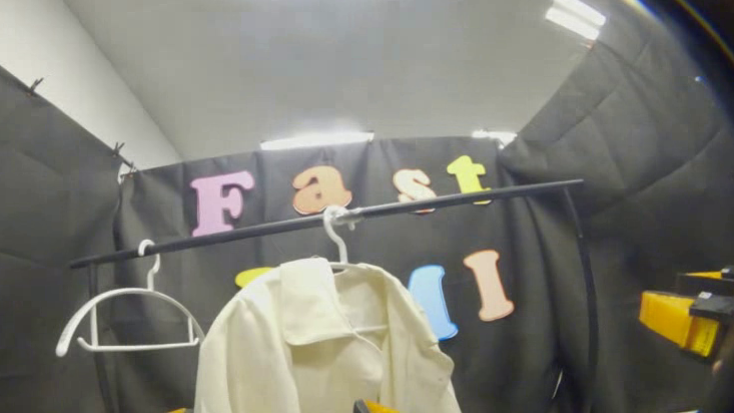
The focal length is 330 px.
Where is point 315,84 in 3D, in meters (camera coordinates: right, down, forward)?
(-0.354, -1.161, 2.498)

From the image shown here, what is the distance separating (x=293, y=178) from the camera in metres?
1.343

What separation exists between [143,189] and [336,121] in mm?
2025

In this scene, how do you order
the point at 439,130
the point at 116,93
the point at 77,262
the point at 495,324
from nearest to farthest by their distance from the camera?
the point at 77,262 → the point at 495,324 → the point at 116,93 → the point at 439,130

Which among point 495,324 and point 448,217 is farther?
point 448,217

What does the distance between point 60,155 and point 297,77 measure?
1.971 m

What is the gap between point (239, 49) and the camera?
2041 millimetres

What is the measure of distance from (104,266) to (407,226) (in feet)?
3.863

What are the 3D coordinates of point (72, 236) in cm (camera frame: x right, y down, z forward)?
(-101.8, 8.2, 77.2)

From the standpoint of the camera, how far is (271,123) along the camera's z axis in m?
2.847

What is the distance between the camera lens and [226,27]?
5.989 ft

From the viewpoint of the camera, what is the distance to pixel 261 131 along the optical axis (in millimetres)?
2920

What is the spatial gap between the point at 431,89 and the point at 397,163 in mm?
1545

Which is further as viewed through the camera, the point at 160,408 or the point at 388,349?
the point at 160,408

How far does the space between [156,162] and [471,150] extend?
2347 millimetres

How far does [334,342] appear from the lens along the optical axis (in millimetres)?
343

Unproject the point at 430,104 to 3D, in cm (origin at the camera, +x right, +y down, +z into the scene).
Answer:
(61.7, -103.2, 275.0)

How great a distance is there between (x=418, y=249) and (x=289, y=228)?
762 mm

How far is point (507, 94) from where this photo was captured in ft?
8.404

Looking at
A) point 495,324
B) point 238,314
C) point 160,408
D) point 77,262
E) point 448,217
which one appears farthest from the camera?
point 448,217

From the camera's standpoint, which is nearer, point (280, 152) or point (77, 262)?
point (77, 262)

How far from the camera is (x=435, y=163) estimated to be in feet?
4.816

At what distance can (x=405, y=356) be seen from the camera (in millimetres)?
413
